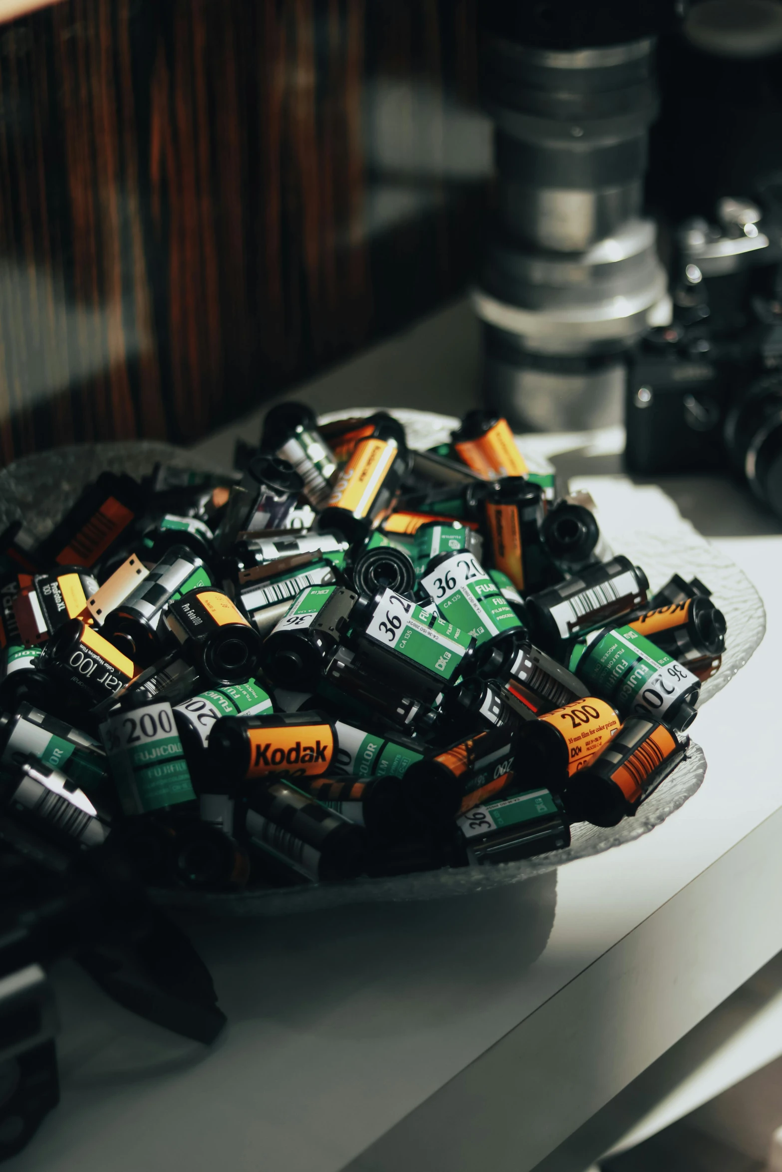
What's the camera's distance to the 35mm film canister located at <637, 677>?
61.0 centimetres or so.
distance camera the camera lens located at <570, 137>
79.5 centimetres from the camera.
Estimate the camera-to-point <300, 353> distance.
I'd estimate 91.5 centimetres.
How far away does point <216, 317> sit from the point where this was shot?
It's about 85.3 centimetres away.
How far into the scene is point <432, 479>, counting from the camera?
Point <432, 479> sits about 71.6 centimetres away.
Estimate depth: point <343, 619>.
60.0 centimetres.
